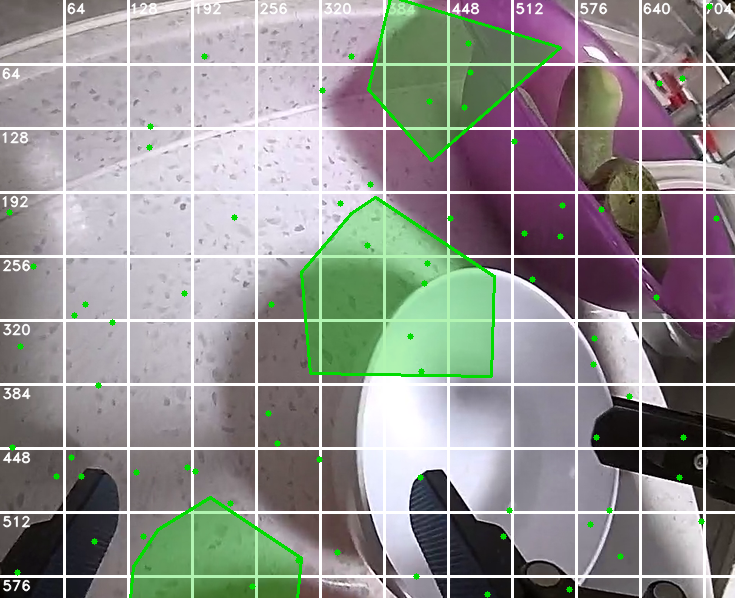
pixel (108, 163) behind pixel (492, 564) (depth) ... 10 cm
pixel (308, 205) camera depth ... 22 cm
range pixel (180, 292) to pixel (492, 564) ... 15 cm
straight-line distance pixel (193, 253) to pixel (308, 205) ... 6 cm
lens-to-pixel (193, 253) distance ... 18 cm
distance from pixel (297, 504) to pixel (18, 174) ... 17 cm
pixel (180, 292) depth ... 18 cm
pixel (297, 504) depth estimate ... 16 cm
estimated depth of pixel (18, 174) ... 14 cm
